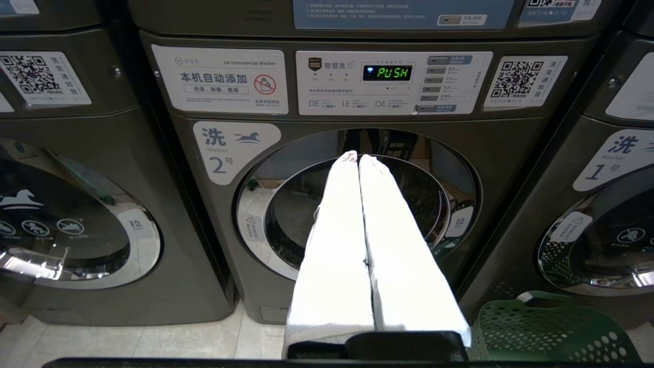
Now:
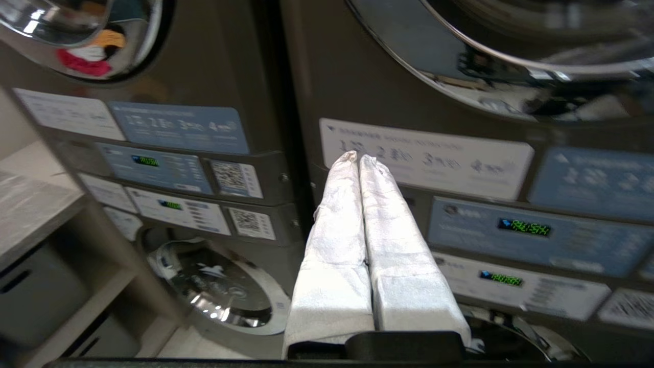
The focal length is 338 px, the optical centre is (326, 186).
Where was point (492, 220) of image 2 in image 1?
out of view
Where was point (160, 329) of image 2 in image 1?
out of view
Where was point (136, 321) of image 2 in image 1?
out of view
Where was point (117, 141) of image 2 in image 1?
out of view
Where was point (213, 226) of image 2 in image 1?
out of view
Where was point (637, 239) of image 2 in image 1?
out of view
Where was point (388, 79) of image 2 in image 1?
out of view
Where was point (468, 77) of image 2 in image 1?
out of view
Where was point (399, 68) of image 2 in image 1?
out of view
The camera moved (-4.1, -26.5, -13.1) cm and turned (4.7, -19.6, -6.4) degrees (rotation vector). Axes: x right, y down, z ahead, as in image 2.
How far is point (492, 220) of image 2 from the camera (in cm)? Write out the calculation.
Match in image 1: out of view, so can't triangulate
Estimated depth ≈ 49.3 cm
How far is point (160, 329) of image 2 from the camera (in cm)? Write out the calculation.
Match in image 1: out of view, so can't triangulate
Estimated depth ≈ 148.0 cm
